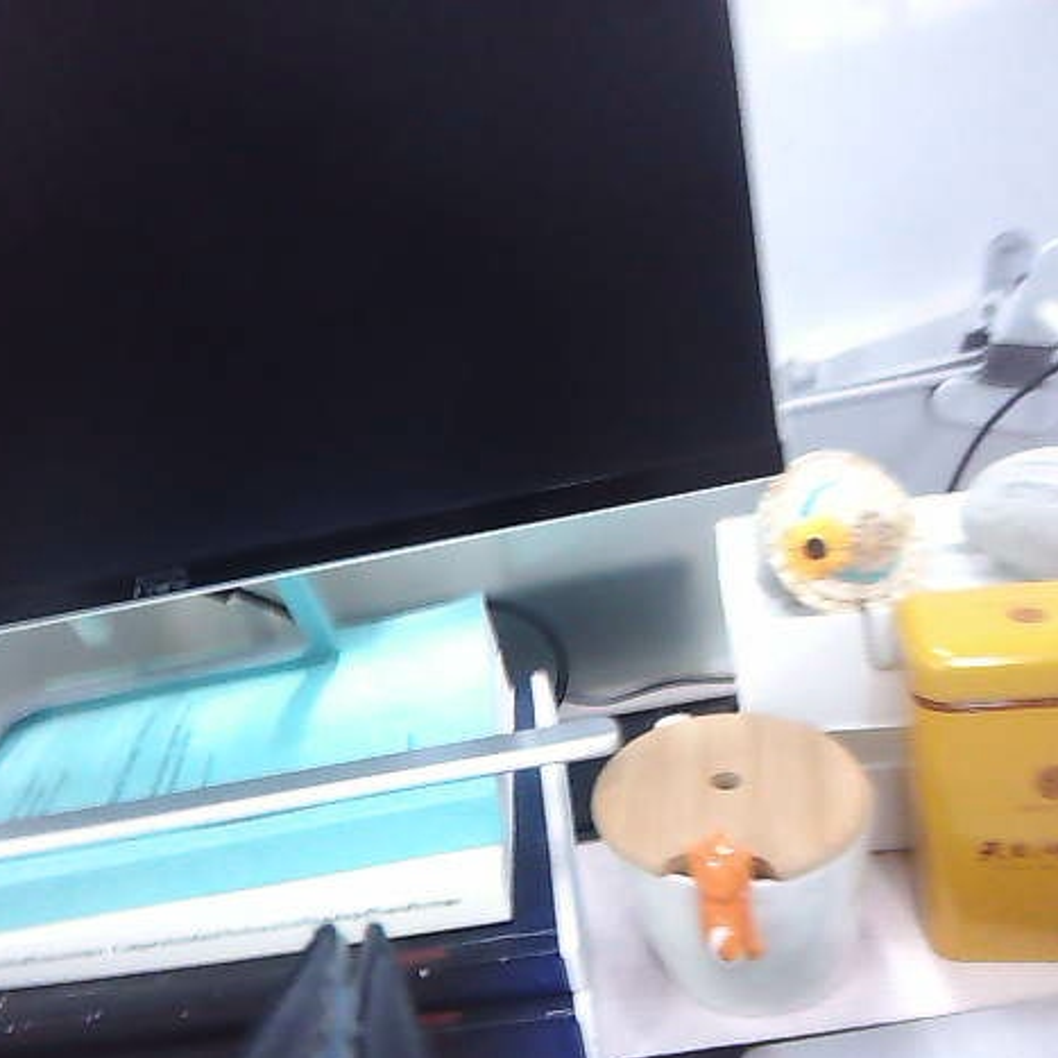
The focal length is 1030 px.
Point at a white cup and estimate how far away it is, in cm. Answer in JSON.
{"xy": [732, 891], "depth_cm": 34.3}
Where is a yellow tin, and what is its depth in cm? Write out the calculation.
Location: (1038, 760)
Opposite edges: (1031, 583), (1031, 961)
Size in pixels = 961 - 583 = 378 px
Real size ≈ 14.3 cm
Distance from the camera = focal length · real size / size in pixels = 1030 · 14.3 / 378 = 39.0 cm
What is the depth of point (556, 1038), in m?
0.38
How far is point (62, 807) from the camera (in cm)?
44.8
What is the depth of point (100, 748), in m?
0.49
